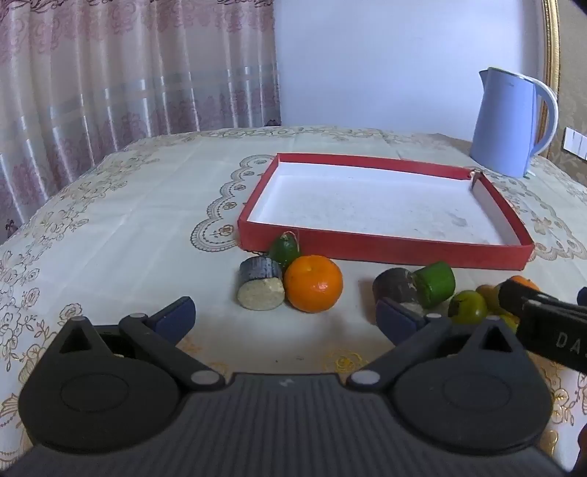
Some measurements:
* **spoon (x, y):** No spoon in view.
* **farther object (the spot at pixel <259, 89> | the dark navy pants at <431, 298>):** No dark navy pants in view.
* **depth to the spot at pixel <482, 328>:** 7.1 cm.
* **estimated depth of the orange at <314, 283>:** 19.1 cm.
